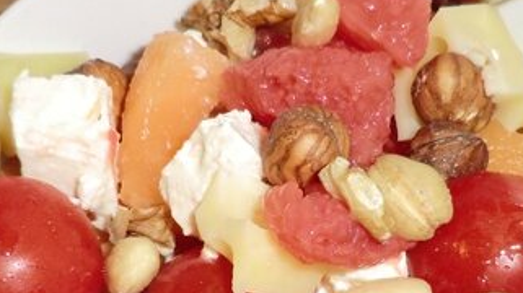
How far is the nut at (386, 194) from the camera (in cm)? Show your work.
Edges: (324, 188), (449, 188)
Real size: about 2.0 cm
Size in the image = 449 - 324 = 125 px
Focal length: about 900 px
Distance = focal length * real size / size in the image = 900 * 2.0 / 125 = 14.4 cm
